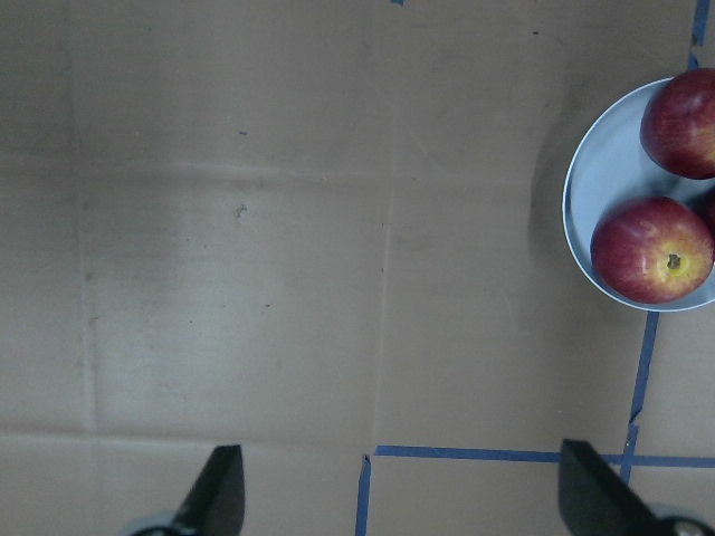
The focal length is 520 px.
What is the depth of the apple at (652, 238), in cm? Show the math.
Real size: about 7.7 cm
Endpoints: (652, 197), (652, 303)
Size in the image = 303 - 197 = 106 px
Depth = focal length * real size / size in the image = 520 * 7.7 / 106 = 37.8 cm
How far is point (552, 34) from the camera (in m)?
0.395
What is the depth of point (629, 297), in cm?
38.9
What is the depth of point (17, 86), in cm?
39.6
